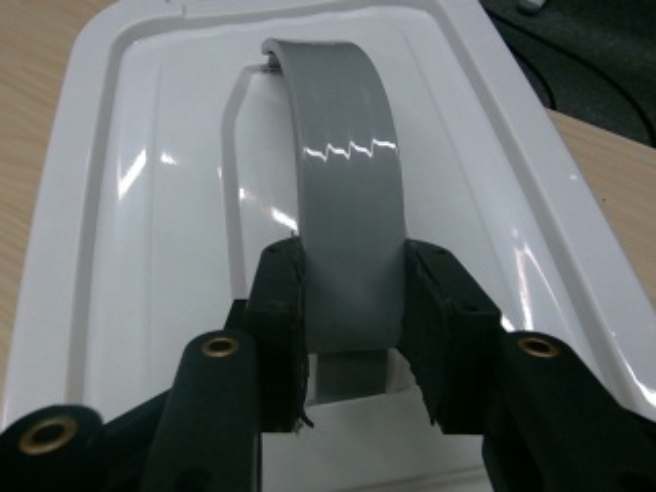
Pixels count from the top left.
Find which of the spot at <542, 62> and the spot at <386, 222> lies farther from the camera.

spot at <542, 62>

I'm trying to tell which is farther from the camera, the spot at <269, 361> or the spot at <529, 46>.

spot at <529, 46>

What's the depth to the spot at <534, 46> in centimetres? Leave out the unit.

131.8

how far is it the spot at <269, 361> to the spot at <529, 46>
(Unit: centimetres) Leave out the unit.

151.0

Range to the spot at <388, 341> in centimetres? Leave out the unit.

10.8

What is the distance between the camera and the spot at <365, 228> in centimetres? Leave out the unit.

10.3

